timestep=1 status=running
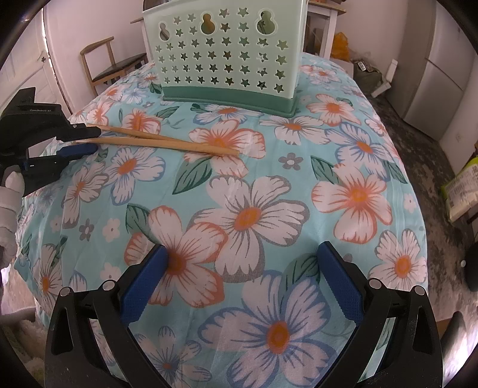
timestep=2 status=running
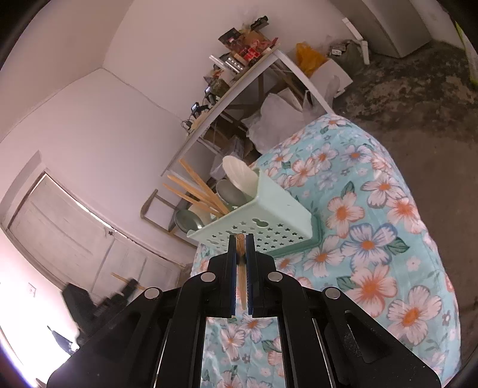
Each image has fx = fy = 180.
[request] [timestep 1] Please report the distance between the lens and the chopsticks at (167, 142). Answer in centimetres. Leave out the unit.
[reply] 14.7
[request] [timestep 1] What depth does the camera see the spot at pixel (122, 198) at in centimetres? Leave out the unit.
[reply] 12.0
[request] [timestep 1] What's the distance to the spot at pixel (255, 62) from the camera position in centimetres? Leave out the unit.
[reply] 14.6
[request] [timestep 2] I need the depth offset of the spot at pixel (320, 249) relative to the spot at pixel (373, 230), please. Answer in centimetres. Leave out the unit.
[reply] 5.9
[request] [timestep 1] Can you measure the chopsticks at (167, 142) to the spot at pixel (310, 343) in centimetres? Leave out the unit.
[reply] 18.0
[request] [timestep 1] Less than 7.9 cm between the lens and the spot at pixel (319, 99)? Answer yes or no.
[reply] no
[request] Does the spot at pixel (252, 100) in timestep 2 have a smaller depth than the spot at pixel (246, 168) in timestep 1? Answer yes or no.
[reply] no
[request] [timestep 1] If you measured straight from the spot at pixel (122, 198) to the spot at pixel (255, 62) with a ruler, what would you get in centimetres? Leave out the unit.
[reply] 17.2
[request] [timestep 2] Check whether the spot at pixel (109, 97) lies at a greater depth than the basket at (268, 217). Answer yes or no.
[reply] yes
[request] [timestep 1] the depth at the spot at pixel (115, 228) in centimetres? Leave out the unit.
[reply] 10.6
